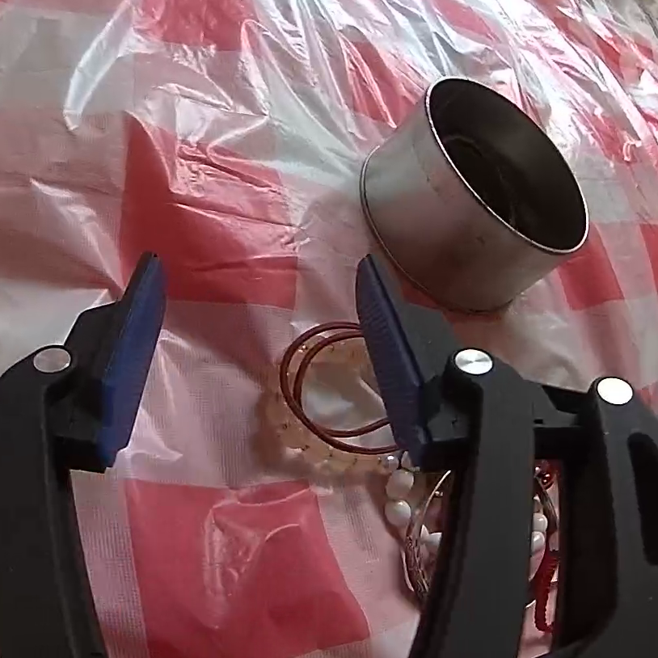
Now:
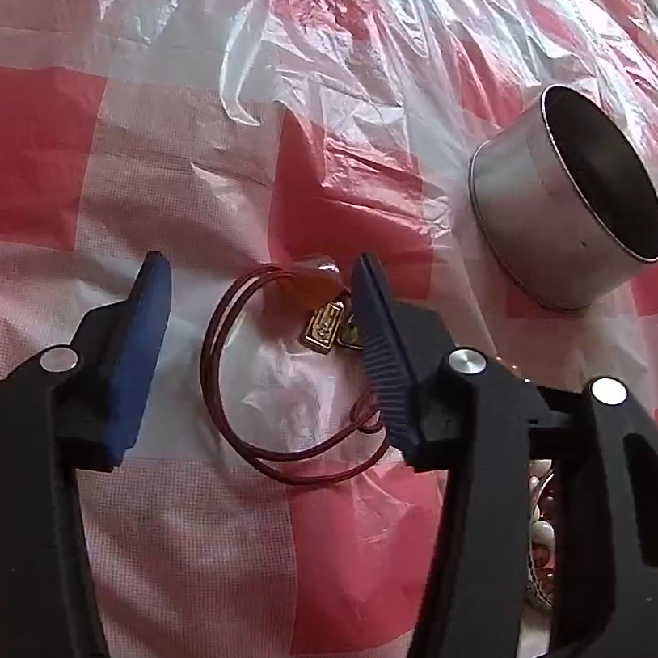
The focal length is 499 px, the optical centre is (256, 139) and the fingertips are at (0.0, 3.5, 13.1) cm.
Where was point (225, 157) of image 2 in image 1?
[67, 170]
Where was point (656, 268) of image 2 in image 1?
[587, 258]
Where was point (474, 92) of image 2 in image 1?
[369, 94]
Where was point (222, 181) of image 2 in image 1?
[64, 194]
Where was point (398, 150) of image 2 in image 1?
[261, 156]
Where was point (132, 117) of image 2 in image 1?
out of view
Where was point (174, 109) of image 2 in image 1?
[18, 129]
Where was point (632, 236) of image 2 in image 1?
[550, 228]
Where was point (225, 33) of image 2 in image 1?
[78, 52]
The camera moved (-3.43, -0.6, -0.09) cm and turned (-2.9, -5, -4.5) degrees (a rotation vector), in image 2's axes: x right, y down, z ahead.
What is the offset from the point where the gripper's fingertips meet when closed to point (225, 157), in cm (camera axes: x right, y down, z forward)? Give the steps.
In image 1: (67, 170)
Lens distortion: too large to triangulate
Depth by eye ≈ 14.1 cm
Right of the camera = (x − centre x) × depth ÷ focal length = (225 − 256) × 14.1 ÷ 499 = -0.9 cm
Down from the camera = (y − centre y) × depth ÷ focal length = (157 − 139) × 14.1 ÷ 499 = 0.5 cm
From the fingertips = (right, down, depth) − fingertips = (-0.9, 0.5, 14.1) − (0.0, 3.5, 13.1) = (-0.9, -3.0, 1.0) cm
Between the fingers? no
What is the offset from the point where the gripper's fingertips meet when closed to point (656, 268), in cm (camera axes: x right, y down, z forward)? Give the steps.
In image 1: (587, 258)
Lens distortion: too large to triangulate
Depth by eye ≈ 22.0 cm
Right of the camera ≈ 24.0 cm
Down from the camera ≈ 7.7 cm
From the fingertips = (right, down, depth) − fingertips = (24.0, 7.7, 22.0) − (0.0, 3.5, 13.1) = (24.0, 4.2, 8.9) cm
Between the fingers? no
